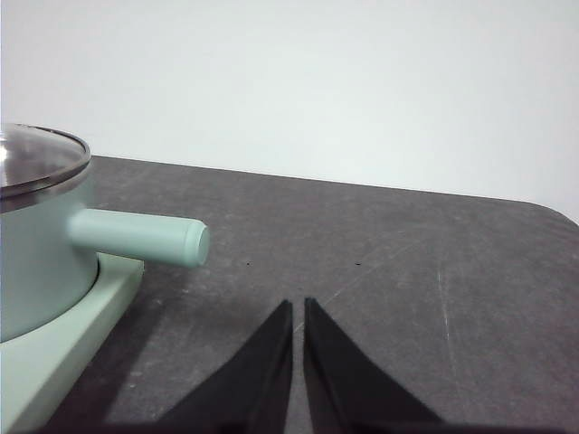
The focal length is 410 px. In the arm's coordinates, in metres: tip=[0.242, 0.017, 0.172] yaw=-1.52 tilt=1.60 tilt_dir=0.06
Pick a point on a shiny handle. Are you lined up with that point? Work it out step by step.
Shiny handle: at (172, 240)
Going straight down, the gripper lands: below the picture
Offset right in the picture ~ -0.074 m
Offset up in the picture ~ 0.122 m
Picture right, in the arm's axes = (cos(yaw), sin(yaw)) = (cos(-1.52), sin(-1.52)) = (0.051, -0.999)
Picture up, in the arm's axes = (-sin(yaw), cos(yaw)) = (0.999, 0.051)
Move = offset right * picture right + offset up * picture up = -0.074 * (0.051, -0.999) + 0.122 * (0.999, 0.051) = (0.118, 0.080) m
Goal = tip + move = (0.242, 0.017) + (0.118, 0.080) = (0.360, 0.097) m
Distance to move = sqrt(0.118**2 + 0.080**2) = 0.143 m
Lined up (within 0.02 m)? 0.143 >= 0.02, so no
